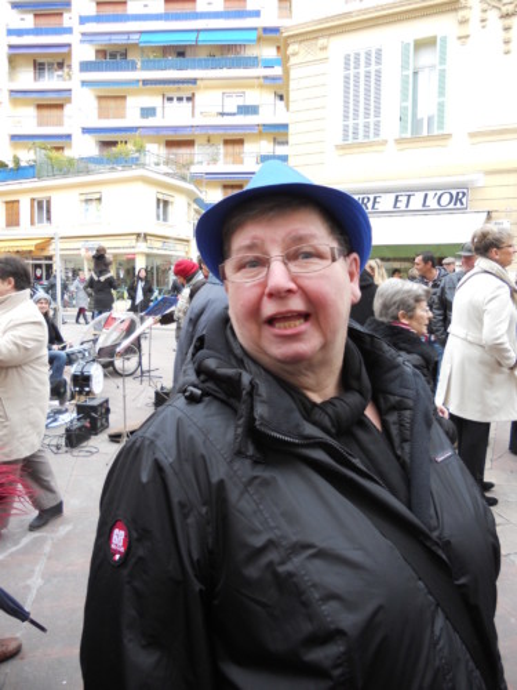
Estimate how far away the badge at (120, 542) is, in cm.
74.0
